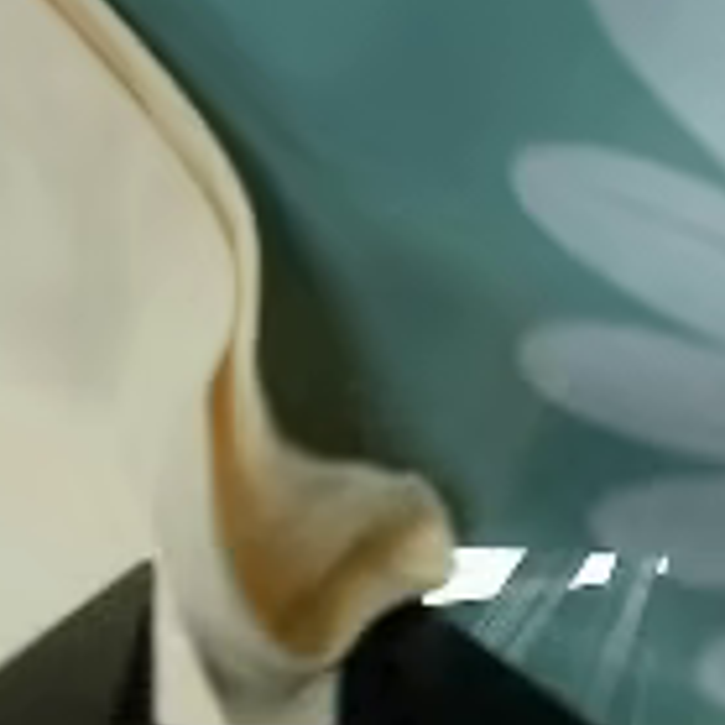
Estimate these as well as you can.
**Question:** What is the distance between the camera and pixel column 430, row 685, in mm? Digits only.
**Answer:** 146

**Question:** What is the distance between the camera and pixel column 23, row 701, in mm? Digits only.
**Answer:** 133

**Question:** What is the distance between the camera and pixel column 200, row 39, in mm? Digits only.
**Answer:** 143

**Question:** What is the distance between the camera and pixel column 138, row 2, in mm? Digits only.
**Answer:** 144

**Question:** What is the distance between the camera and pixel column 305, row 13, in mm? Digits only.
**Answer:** 133

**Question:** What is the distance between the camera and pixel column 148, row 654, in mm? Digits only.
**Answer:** 167

